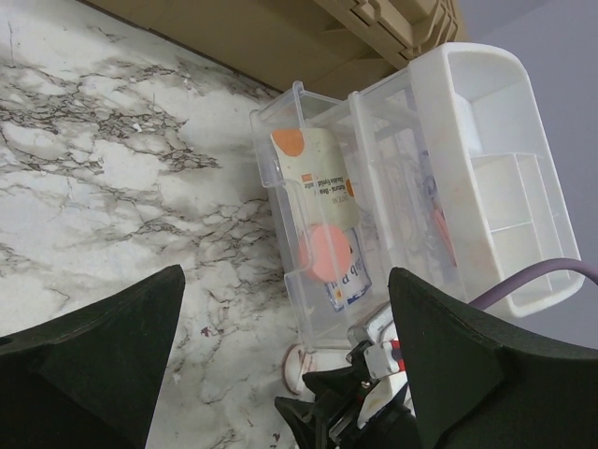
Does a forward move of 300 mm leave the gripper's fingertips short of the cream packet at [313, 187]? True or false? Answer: false
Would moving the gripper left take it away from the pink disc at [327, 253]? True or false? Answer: true
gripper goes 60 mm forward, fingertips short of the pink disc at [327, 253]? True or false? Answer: true
